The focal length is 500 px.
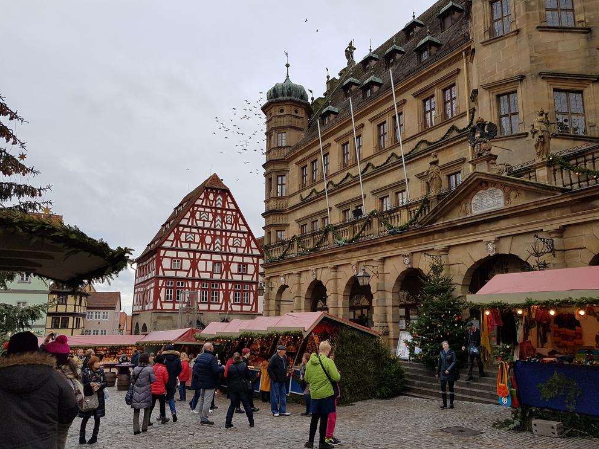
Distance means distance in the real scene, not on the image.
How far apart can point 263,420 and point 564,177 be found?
10694mm

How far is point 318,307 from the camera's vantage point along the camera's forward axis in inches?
1124

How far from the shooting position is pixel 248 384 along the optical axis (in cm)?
1122

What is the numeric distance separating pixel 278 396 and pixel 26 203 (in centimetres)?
838

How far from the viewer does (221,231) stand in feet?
163

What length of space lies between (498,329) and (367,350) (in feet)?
13.0

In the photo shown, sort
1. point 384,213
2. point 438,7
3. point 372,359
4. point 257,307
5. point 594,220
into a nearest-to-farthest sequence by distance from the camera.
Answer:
point 594,220 → point 372,359 → point 384,213 → point 438,7 → point 257,307

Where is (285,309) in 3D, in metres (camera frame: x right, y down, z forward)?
(-0.81, 4.92, 29.37)

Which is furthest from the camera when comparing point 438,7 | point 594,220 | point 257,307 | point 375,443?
point 257,307

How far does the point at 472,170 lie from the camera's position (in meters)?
18.0

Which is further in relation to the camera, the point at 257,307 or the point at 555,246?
the point at 257,307

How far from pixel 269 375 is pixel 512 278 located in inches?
252

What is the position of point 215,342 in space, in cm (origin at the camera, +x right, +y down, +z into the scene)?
(-358, 505, 2153)

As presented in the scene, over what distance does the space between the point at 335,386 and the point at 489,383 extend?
6.96 meters

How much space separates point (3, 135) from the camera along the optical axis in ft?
40.4

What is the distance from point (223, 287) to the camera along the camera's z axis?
48691mm

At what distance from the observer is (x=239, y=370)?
1114cm

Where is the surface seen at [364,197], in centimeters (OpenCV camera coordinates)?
(348, -142, 2693)

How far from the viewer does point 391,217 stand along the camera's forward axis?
2064cm

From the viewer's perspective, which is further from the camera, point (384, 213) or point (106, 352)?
point (106, 352)

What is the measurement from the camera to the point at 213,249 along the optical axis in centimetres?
4898

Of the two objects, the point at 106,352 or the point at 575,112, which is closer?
the point at 575,112

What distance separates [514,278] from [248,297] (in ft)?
132
